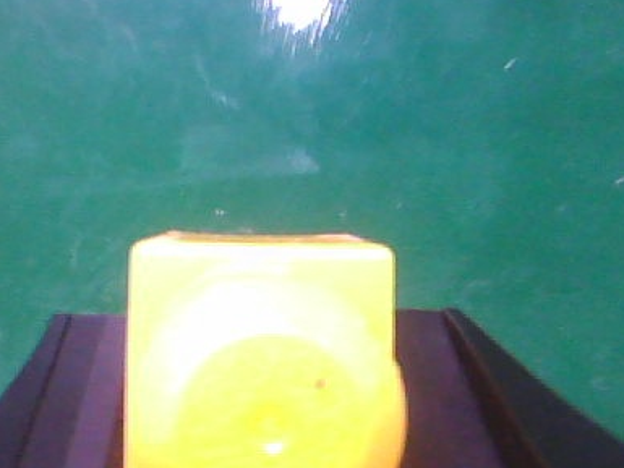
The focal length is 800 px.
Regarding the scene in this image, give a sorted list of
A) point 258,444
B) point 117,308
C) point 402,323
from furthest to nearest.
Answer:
point 117,308 > point 402,323 > point 258,444

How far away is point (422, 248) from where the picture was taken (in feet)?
0.68

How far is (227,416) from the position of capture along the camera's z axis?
0.265ft

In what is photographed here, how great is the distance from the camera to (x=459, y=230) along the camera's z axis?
208mm

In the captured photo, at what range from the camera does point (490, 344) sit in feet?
0.36

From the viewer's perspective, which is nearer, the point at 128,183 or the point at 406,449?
the point at 406,449

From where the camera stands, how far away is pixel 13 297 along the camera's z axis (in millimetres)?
193

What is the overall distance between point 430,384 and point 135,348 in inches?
1.40

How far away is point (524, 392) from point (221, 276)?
37 mm

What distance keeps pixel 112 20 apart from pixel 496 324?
0.12 m

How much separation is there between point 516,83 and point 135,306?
5.74 inches

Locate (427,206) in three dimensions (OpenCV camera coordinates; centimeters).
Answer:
(2.9, -0.7, 20.7)

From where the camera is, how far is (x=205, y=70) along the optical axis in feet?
0.66

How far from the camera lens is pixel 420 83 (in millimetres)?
208

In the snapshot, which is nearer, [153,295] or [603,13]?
[153,295]

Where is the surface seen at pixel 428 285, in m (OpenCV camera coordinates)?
(0.029, 0.013, 0.206)

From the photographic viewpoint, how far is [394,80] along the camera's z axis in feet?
0.68

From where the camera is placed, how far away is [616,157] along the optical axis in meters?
0.21

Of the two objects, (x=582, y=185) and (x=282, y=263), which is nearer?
(x=282, y=263)

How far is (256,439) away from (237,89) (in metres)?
0.13

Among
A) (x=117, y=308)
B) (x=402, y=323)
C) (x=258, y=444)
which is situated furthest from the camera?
(x=117, y=308)

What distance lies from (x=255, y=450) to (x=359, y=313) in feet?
0.06

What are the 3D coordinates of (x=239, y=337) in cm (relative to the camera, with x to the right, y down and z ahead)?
(-0.8, 1.1, 8.3)
